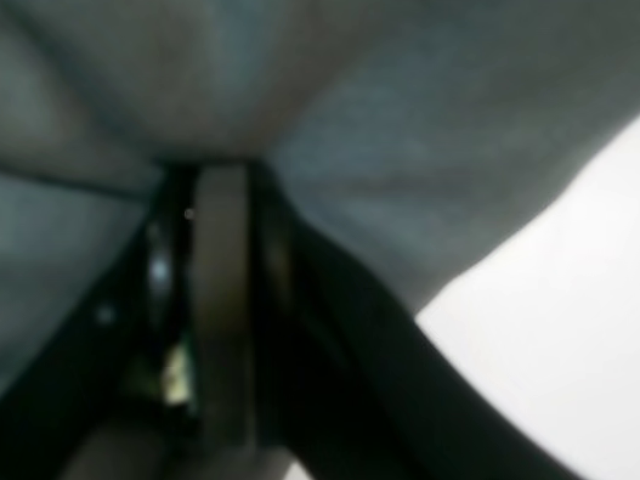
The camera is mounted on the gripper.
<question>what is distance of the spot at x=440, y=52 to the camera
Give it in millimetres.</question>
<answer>Roughly 118 mm from the viewpoint.</answer>
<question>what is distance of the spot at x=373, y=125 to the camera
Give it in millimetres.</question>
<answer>Roughly 118 mm from the viewpoint.</answer>
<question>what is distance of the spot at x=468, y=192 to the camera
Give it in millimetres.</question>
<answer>Roughly 132 mm from the viewpoint.</answer>
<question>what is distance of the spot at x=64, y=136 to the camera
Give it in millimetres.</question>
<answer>Roughly 109 mm from the viewpoint.</answer>
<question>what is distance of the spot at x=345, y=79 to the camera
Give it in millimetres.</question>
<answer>Roughly 116 mm from the viewpoint.</answer>
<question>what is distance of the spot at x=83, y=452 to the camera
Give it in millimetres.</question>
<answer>Roughly 61 mm from the viewpoint.</answer>
